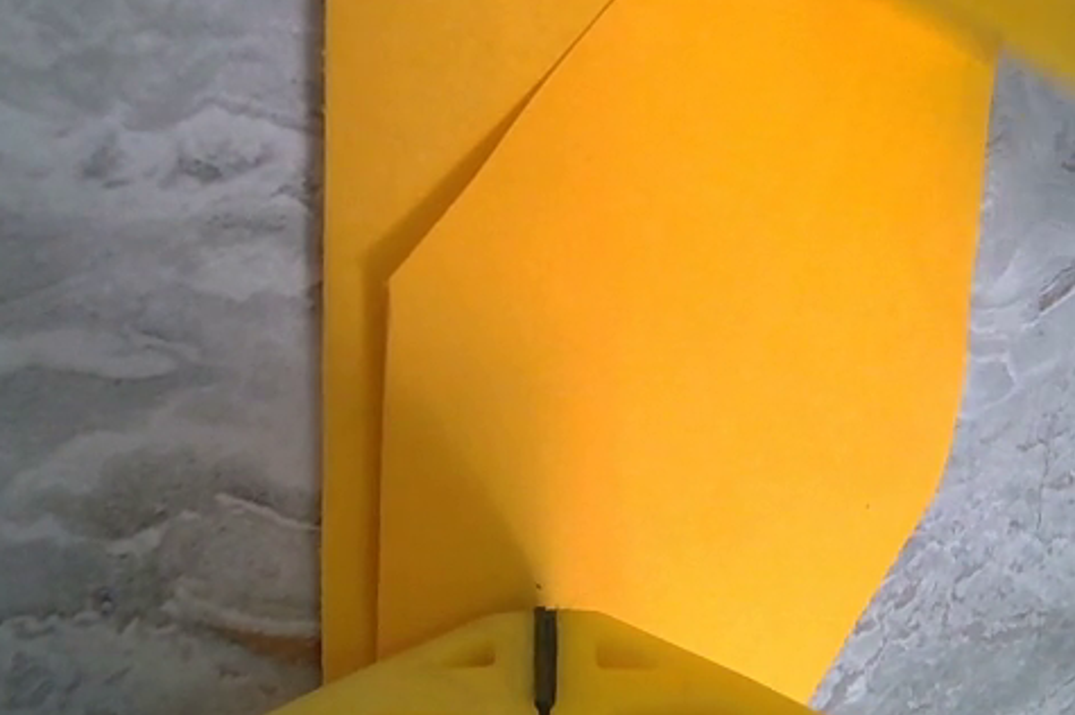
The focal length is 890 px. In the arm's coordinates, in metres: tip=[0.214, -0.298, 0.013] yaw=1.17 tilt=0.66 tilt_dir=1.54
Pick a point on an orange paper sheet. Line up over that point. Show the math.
Orange paper sheet: pixel (671, 268)
Spot straight below the gripper: (528, 655)
Error right in the image: about 0.016 m
Error up in the image: about 0.041 m
Image right, in the arm's axes = (cos(yaw), sin(yaw)) = (cos(1.17), sin(1.17)) = (0.390, 0.921)
Image up, in the arm's axes = (-sin(yaw), cos(yaw)) = (-0.921, 0.390)
Move = error right * image right + error up * image up = 0.016 * (0.390, 0.921) + 0.041 * (-0.921, 0.390) = (-0.032, 0.031) m
Goal = tip + move = (0.214, -0.298) + (-0.032, 0.031) = (0.182, -0.267) m
Length of the move = sqrt((-0.032)^2 + 0.031^2) = 0.045 m
Lined up before moving (within 0.02 m)? 0.045 >= 0.02, so no
